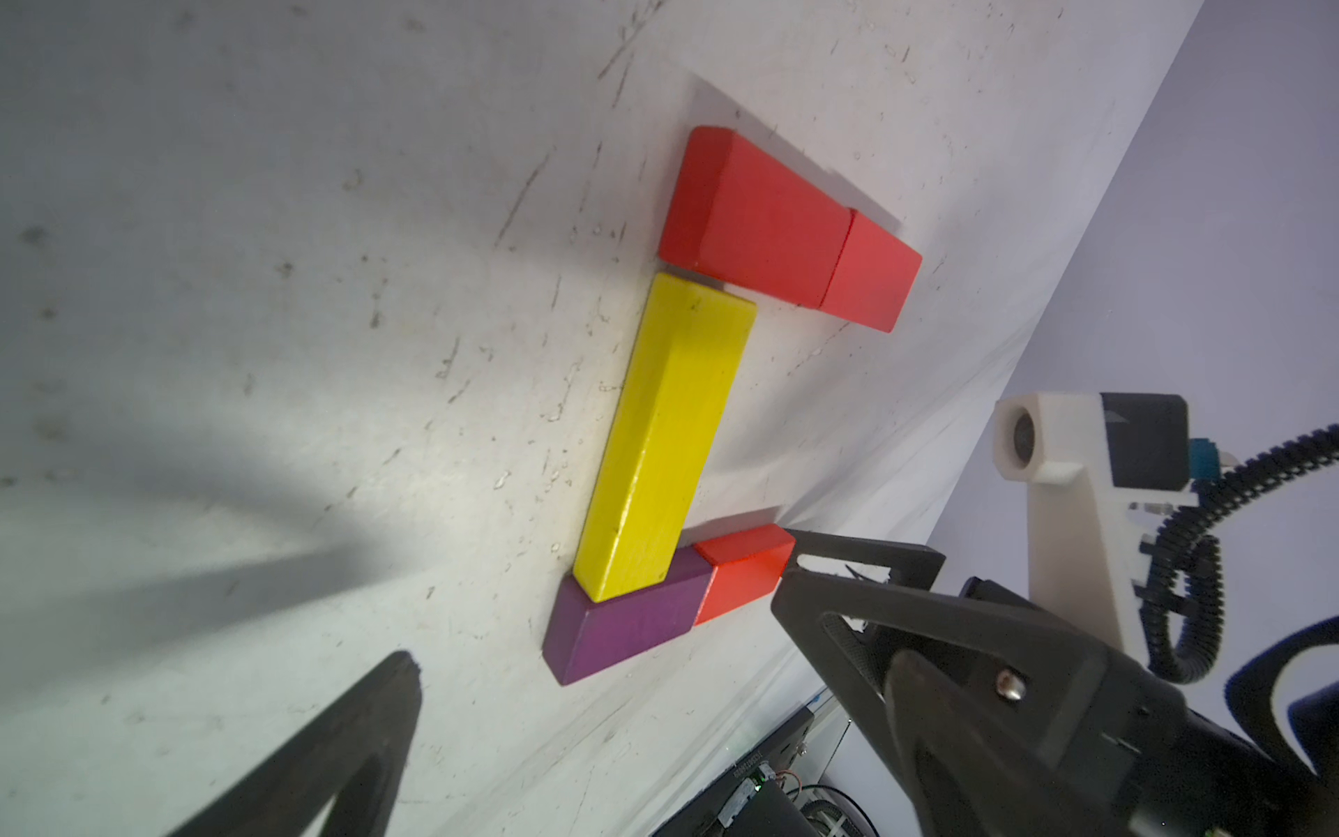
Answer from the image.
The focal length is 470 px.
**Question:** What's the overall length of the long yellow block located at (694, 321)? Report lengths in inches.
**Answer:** 3 in.

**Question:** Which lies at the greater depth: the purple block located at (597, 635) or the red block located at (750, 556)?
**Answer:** The red block.

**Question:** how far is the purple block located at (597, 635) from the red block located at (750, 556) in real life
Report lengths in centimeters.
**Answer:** 7 cm.

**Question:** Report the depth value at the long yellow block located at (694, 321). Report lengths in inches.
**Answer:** 5 in.

